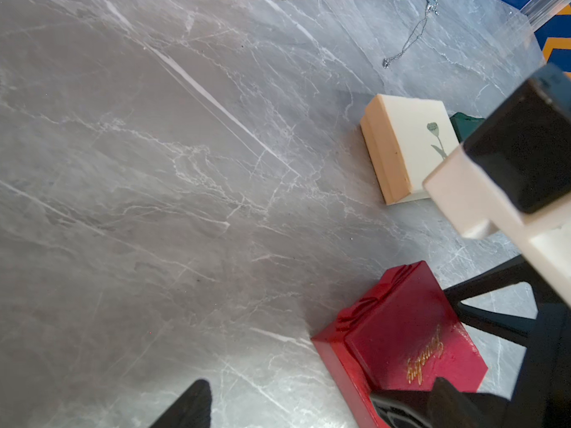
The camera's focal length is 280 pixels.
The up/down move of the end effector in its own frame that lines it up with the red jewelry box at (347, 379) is 6.2 centimetres down.
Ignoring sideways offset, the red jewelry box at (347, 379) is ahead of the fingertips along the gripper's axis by 5.2 centimetres.
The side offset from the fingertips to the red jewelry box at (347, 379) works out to 1.5 centimetres right.
